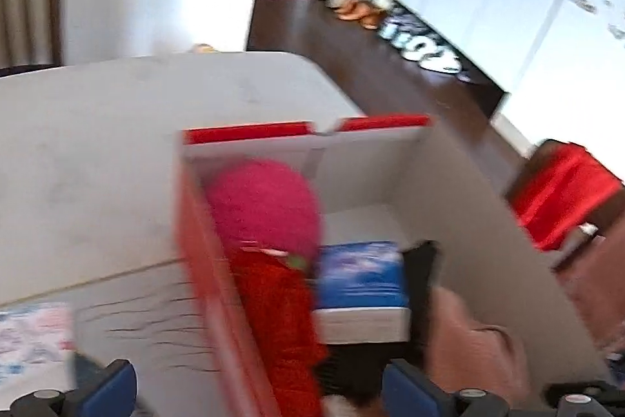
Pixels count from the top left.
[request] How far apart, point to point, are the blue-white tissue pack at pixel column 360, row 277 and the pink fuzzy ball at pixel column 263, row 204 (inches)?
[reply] 3 inches.
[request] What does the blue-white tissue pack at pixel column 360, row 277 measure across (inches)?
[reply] 2 inches.
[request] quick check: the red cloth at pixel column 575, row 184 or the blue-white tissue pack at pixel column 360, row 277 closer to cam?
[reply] The blue-white tissue pack.
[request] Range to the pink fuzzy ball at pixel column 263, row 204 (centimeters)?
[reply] 30 centimeters.
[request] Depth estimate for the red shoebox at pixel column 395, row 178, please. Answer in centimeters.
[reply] 42 centimeters.
